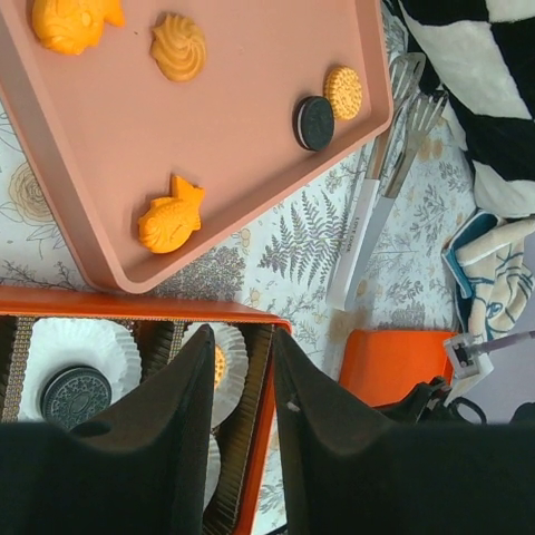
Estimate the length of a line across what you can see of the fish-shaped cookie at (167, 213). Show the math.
Physical span: about 3.3 cm
Edge pixels: (152, 201), (191, 232)
Apparent span = sqrt((191 - 152)^2 + (232 - 201)^2) = 50 px
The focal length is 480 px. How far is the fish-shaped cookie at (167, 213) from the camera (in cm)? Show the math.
Depth = focal length * physical span / apparent span = 480 * 3.3 / 50 = 31.7 cm
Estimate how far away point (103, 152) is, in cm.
29.7
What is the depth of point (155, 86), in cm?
31.5
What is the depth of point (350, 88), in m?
0.443
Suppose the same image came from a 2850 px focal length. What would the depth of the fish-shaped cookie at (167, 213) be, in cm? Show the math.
Depth = focal length * physical span / apparent span = 2850 * 3.3 / 50 = 188.1 cm
